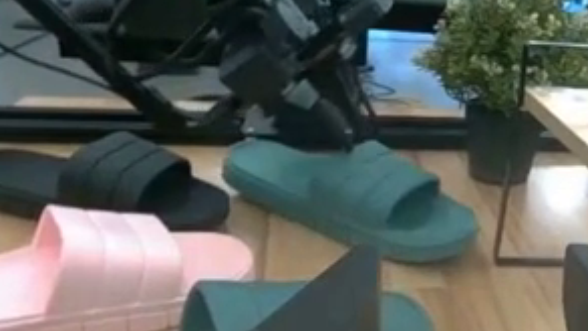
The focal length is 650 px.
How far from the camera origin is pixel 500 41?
0.58 meters

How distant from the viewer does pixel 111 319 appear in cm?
41.5

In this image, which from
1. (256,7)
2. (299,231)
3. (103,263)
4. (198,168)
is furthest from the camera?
(198,168)

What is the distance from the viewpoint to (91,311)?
1.347ft

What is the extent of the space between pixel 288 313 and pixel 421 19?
0.99 metres

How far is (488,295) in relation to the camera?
1.511 feet

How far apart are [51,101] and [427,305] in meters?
0.60

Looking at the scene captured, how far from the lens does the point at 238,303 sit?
1.132ft

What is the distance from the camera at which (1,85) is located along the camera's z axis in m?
0.91

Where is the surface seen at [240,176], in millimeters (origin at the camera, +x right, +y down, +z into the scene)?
(-44, 10, 603)

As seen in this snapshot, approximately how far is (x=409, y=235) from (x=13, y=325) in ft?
0.89

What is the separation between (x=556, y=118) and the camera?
392 millimetres

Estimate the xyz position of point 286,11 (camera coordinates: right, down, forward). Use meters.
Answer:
(-0.003, -0.117, 0.503)

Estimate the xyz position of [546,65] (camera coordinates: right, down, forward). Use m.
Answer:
(0.232, -0.092, 0.567)

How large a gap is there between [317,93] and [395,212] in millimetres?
116

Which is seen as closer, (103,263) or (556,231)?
(103,263)

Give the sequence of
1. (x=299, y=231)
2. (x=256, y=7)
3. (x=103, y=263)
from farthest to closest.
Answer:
(x=299, y=231), (x=256, y=7), (x=103, y=263)

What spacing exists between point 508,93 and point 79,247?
38.0 centimetres

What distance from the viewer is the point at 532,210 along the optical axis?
0.60 meters

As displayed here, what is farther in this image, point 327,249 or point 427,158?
point 427,158

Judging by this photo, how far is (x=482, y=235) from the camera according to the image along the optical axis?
1.813 feet

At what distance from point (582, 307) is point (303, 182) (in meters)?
0.48
